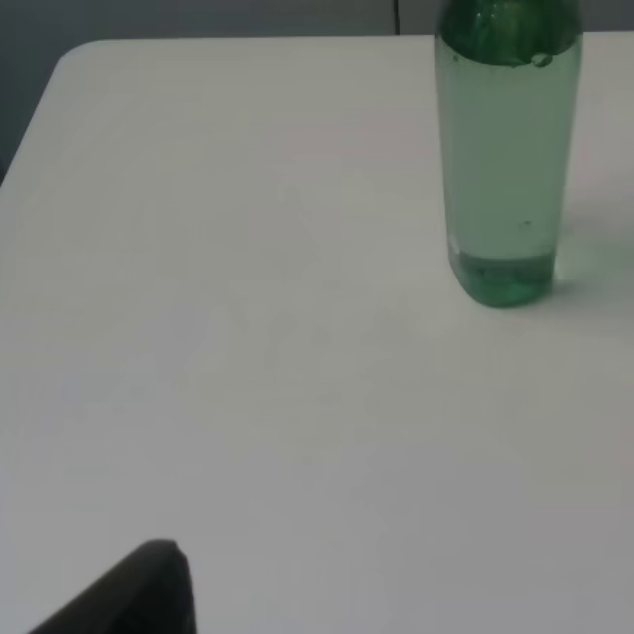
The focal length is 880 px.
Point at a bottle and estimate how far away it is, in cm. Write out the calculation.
Position in the image: (506, 153)
Edge pixels: (441, 154), (569, 154)
Apparent size = 569 - 441 = 128 px
Real size ≈ 6.3 cm
Distance = focal length · real size / apparent size = 880 · 6.3 / 128 = 43.3 cm
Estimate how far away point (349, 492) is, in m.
0.43
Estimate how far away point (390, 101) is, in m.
0.61
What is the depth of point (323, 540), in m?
0.41
